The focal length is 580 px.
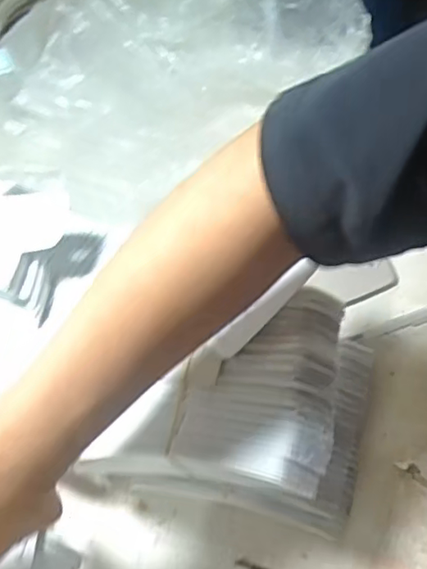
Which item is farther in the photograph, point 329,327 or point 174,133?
point 174,133

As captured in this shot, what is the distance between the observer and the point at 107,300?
0.978 feet

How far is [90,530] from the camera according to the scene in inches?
20.46

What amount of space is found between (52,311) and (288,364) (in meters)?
0.177

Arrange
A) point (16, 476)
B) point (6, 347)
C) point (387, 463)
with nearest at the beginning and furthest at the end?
point (16, 476), point (6, 347), point (387, 463)

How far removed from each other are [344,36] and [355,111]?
33.3 centimetres

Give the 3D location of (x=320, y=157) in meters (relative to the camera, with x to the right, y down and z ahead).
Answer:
(0.049, -0.057, 0.258)

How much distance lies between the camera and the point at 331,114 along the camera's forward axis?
10.08 inches

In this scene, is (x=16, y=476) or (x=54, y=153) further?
(x=54, y=153)

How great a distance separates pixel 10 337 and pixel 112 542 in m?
0.206

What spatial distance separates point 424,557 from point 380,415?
0.399 ft

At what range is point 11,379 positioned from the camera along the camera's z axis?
0.436 meters

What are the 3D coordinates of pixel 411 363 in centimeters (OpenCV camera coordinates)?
(18.8, 7.6, 52.7)

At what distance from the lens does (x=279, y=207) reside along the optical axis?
272 millimetres

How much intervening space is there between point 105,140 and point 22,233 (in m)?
0.140

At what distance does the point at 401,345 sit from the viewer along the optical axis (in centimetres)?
53.6

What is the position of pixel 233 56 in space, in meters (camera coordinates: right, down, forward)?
(0.022, -0.222, 0.570)

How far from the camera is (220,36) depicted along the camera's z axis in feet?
1.821

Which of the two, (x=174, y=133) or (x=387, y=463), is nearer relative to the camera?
(x=387, y=463)

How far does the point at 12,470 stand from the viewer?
12.20 inches

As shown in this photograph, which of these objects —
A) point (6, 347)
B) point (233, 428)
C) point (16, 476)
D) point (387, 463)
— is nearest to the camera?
point (16, 476)

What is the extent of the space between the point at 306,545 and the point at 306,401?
0.180 meters

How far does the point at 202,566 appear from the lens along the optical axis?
1.606ft
